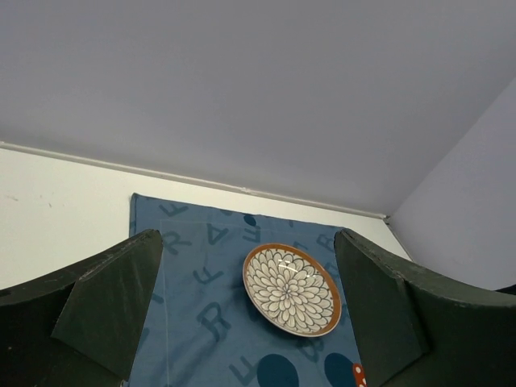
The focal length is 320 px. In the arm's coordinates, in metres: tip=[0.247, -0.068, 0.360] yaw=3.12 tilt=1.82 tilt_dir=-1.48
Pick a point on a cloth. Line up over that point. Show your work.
Cloth: pixel (206, 336)
Spot straight below the gripper: below the picture
Gap right in the picture ≈ 0.070 m
Gap up in the picture ≈ 0.157 m
Picture right, in the arm's axes = (cos(yaw), sin(yaw)) = (cos(3.12), sin(3.12)) = (-1.000, 0.022)
Picture up, in the arm's axes = (-sin(yaw), cos(yaw)) = (-0.022, -1.000)
Move = gap right × picture right + gap up × picture up = 0.070 × (-1.000, 0.022) + 0.157 × (-0.022, -1.000) = (-0.073, -0.155) m
Target = tip + move = (0.247, -0.068) + (-0.073, -0.155) = (0.174, -0.223) m
Distance to move = √((-0.073)² + (-0.155)²) = 0.171 m
Lined up to begin with (within 0.02 m)? 0.171 ≥ 0.02, so no
